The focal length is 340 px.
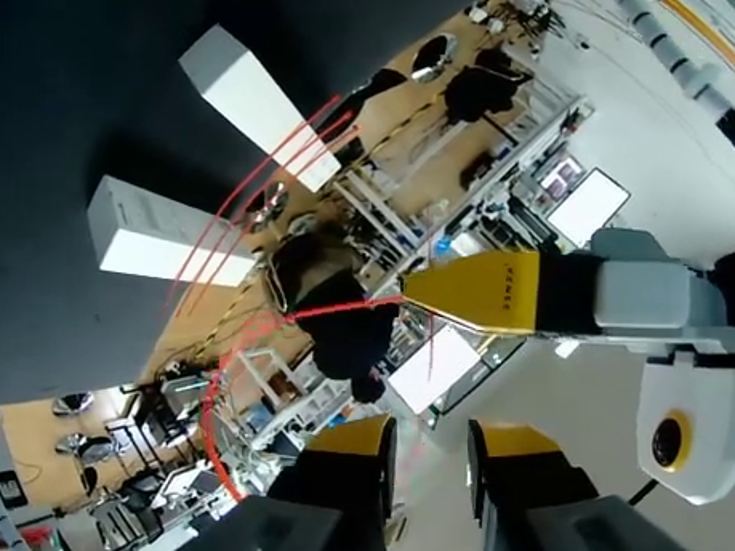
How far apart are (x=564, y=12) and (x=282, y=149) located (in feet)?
8.784

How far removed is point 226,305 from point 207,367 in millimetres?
879

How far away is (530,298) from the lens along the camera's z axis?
0.309 ft

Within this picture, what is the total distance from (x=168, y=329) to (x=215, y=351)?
0.782 m

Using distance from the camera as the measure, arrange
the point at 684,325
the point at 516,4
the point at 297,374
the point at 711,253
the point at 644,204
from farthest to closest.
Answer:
the point at 297,374, the point at 644,204, the point at 711,253, the point at 516,4, the point at 684,325

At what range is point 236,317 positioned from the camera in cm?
257.7

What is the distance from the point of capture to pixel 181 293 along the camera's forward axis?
0.630 metres

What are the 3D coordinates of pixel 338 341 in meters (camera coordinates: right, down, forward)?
(-0.150, 0.331, 1.677)

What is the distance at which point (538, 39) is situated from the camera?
2077 mm

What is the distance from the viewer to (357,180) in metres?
2.139

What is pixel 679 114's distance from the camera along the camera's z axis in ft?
4.726

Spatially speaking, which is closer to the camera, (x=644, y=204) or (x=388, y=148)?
(x=388, y=148)

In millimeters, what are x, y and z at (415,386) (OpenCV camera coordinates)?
(316, 777, 2252)

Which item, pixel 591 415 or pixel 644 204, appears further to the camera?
pixel 644 204

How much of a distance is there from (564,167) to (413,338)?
169.8cm

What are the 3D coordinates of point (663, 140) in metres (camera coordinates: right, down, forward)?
(2.358, -1.149, 1.796)

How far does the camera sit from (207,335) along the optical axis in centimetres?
243.9

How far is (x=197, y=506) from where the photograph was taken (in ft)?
12.209

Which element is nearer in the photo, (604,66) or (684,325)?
(684,325)

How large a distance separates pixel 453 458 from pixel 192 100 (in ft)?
15.610

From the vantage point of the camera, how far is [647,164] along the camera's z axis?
2.210 meters

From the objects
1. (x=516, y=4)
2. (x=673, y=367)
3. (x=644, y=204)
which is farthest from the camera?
(x=644, y=204)

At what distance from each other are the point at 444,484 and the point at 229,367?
2.833m
